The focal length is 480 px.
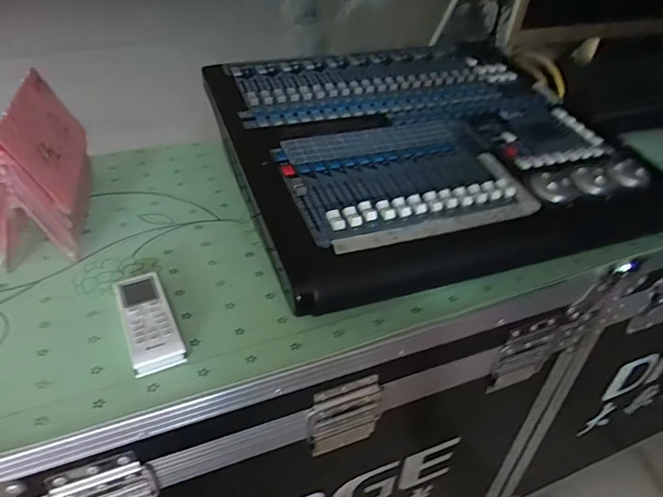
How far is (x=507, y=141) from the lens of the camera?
0.662m

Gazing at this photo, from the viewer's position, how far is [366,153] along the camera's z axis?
0.591 meters

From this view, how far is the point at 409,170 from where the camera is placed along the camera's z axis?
57.7 cm

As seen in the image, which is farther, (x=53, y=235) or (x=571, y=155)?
(x=571, y=155)

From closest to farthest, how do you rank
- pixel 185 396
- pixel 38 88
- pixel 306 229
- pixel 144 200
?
pixel 185 396, pixel 306 229, pixel 38 88, pixel 144 200

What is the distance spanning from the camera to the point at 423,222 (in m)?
0.514

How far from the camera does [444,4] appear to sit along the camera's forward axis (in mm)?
1339

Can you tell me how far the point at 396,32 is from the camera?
1.601m

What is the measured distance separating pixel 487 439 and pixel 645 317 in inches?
28.93

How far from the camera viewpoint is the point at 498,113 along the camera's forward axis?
27.98 inches

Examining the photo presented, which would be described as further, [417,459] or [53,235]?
[417,459]

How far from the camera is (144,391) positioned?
0.402 meters

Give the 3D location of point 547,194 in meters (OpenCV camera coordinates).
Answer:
(0.247, -0.062, 0.568)

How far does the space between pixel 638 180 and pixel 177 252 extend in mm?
566

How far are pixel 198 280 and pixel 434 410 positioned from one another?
0.989m

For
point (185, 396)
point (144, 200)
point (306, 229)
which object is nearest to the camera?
point (185, 396)

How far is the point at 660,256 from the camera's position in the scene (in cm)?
65.8

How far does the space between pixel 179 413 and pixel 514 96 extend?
25.17 inches

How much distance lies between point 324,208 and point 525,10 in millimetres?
521

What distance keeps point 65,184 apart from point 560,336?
603 mm

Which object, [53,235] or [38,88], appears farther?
[38,88]

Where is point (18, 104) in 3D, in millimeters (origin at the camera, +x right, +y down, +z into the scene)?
(-338, -155, 503)

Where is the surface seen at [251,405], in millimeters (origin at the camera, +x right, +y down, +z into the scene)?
(-73, 144, 436)
